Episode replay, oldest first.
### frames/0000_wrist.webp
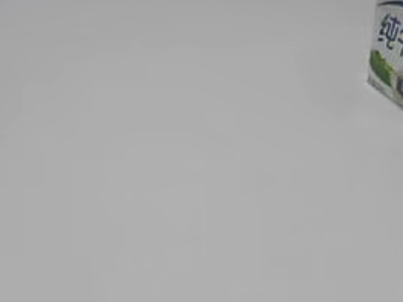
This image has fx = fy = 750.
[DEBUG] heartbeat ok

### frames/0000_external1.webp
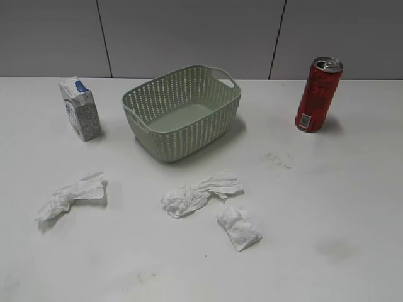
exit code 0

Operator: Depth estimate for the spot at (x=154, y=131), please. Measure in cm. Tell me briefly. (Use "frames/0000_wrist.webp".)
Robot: 54.0cm.
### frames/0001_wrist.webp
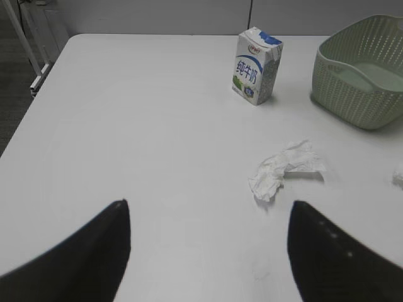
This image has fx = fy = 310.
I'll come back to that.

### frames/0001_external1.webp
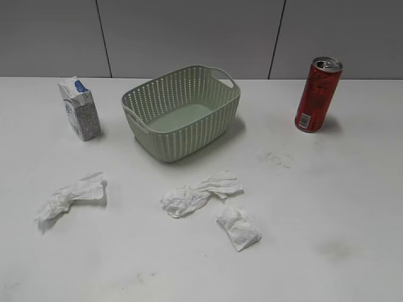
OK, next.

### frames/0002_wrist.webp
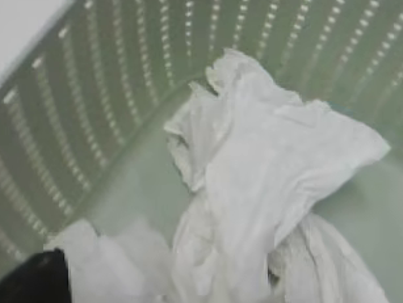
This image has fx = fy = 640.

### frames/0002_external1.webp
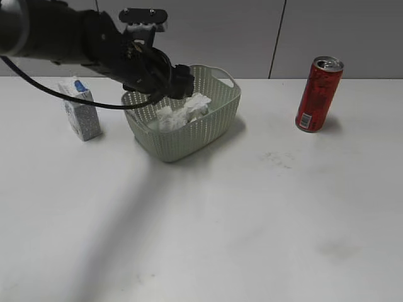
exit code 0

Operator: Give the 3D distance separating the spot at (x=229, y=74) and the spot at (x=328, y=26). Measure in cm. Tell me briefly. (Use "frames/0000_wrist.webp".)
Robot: Just about 10.0cm.
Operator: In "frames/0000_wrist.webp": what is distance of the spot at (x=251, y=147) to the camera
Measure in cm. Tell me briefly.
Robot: Somewhere near 52.1cm.
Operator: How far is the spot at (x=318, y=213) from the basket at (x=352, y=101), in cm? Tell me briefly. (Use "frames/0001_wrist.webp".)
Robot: Looks like 41.2cm.
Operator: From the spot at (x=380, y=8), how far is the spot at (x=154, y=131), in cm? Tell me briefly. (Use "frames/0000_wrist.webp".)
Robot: Around 17.9cm, point to point.
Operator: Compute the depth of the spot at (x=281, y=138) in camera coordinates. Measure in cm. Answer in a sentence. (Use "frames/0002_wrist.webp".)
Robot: I'd say 24.3cm.
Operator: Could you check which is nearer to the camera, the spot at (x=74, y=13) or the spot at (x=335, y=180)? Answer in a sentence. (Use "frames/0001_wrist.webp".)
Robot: The spot at (x=335, y=180) is closest.
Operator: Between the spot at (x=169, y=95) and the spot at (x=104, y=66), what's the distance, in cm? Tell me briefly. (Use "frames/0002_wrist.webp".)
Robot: Estimated: 4.4cm.
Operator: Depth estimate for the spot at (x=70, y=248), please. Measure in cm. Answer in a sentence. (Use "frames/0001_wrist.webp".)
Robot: The depth is 8.4cm.
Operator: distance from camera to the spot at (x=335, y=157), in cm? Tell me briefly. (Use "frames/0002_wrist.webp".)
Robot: Depth: 23.7cm.
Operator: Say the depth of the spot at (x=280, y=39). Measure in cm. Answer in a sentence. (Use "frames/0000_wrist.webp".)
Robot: The spot at (x=280, y=39) sits about 61.2cm away.
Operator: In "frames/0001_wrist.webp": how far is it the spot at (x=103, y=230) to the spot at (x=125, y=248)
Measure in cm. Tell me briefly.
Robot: Straight line: 2.4cm.
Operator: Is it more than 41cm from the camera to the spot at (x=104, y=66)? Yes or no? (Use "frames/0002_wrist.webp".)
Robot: no
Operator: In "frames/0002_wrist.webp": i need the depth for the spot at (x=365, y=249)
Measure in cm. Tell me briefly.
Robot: Roughly 24.0cm from the viewpoint.
